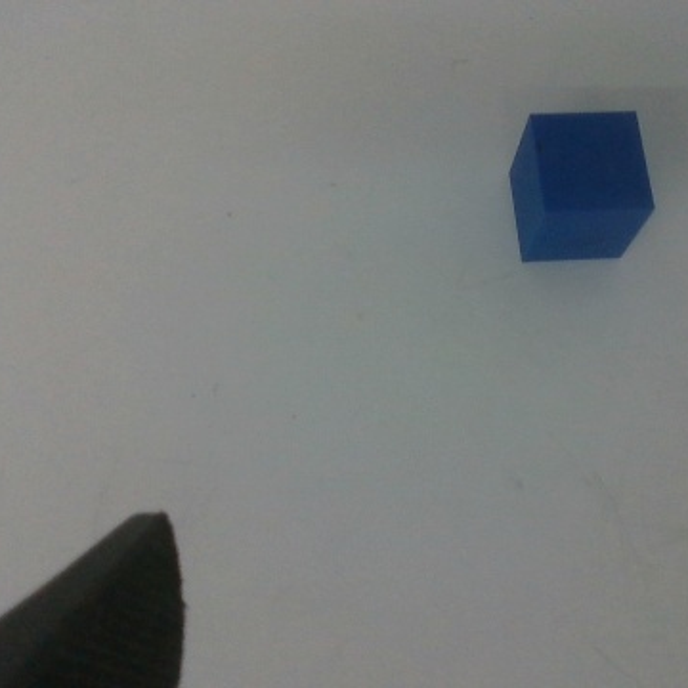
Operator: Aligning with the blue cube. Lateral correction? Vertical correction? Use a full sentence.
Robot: To line the gripper up with the blue cube, it should move 6.7 cm to the right and 0.0 cm up.
